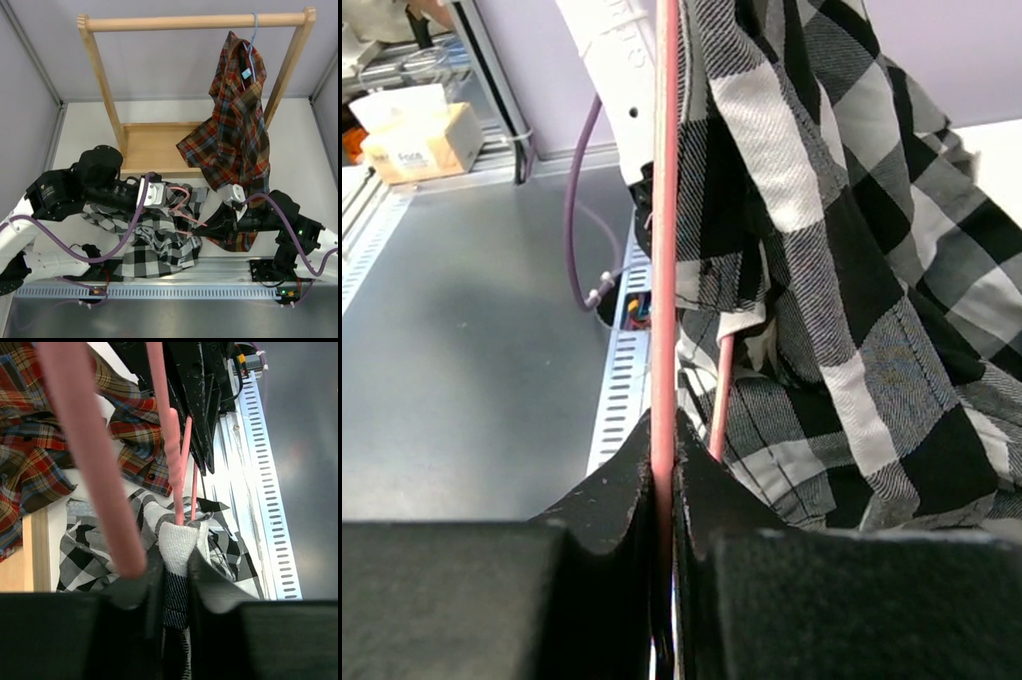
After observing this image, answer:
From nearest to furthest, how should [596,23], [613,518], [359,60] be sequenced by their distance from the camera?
[613,518]
[596,23]
[359,60]

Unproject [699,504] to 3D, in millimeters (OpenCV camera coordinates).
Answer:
(3, 25, 85)

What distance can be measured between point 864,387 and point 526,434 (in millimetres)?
380

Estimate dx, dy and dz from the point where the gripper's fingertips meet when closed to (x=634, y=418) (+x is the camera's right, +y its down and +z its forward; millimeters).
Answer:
(-35, 45, 318)

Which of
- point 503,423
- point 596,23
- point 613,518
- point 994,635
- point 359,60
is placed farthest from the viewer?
point 359,60

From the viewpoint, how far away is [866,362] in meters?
0.15

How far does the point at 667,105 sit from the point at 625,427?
1.269 feet

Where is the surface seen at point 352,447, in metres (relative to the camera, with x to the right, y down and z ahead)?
(-0.305, 0.099, 0.506)

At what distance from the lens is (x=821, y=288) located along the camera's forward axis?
0.14 m

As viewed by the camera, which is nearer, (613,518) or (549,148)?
(613,518)

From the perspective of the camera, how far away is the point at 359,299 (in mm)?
655

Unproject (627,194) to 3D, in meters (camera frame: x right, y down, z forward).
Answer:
(-0.068, -0.181, 0.693)

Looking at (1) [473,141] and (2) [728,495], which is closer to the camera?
(2) [728,495]

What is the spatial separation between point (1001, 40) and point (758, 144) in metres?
0.69

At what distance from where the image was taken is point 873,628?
0.03 m

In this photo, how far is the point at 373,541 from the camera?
0.109ft

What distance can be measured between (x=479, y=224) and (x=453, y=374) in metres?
0.25

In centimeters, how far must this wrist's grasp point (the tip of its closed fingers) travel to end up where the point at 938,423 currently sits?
8.7

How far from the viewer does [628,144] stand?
42.8 centimetres

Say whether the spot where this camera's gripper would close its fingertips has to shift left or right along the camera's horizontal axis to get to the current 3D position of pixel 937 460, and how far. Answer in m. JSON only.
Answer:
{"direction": "right", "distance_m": 0.084}

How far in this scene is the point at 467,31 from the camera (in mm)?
649

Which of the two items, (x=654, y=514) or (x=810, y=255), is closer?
(x=654, y=514)

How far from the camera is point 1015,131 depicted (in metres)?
0.63

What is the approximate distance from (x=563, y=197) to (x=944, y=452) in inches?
24.78

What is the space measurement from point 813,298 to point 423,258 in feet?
2.15

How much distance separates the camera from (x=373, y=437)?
0.51m

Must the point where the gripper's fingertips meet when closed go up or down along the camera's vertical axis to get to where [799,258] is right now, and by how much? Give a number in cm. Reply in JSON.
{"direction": "up", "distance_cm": 4.1}
